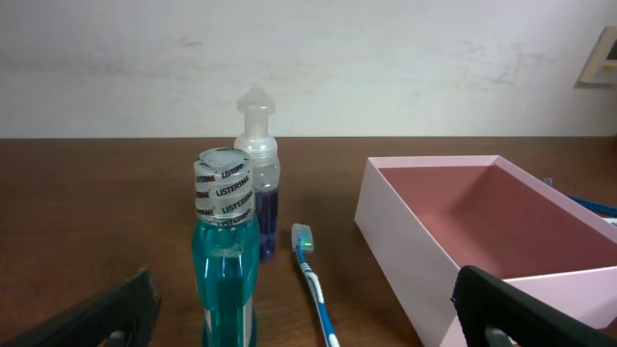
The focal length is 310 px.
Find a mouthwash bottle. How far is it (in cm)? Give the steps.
Pixel: (226, 236)
Edges: (192, 247), (258, 247)
Size in pixels = 258 - 192 = 66 px
True size ≈ 3.6 cm
Depth = focal length * true size / size in pixels = 310 * 3.6 / 66 = 16.9 cm
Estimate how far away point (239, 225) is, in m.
0.169
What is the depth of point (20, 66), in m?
0.480
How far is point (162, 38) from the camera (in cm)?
50.4
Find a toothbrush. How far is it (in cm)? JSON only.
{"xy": [303, 246], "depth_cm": 34.8}
